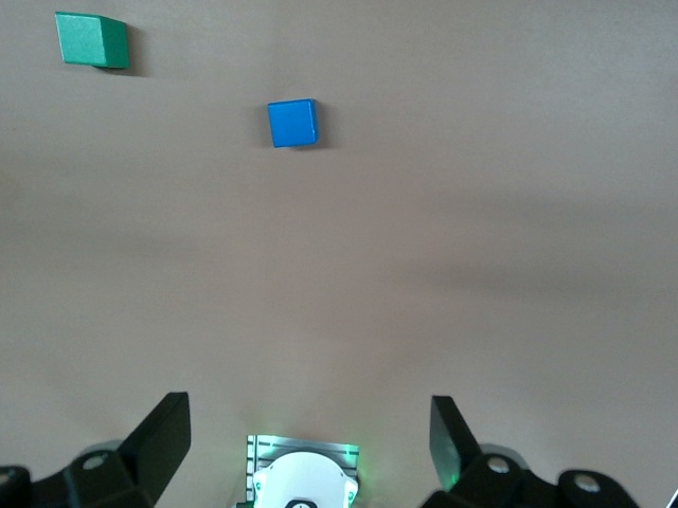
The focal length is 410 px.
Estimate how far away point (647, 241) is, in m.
0.56
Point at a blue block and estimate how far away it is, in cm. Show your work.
Location: (293, 122)
Edges: (269, 126), (318, 121)
Apparent size = sqrt((318 - 269)^2 + (126 - 121)^2) = 49 px
True size ≈ 5.6 cm
Depth = focal length * true size / apparent size = 410 * 5.6 / 49 = 46.9 cm
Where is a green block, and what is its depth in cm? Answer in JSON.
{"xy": [91, 39], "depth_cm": 44.0}
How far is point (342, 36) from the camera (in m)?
0.48
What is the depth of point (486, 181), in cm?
53.5
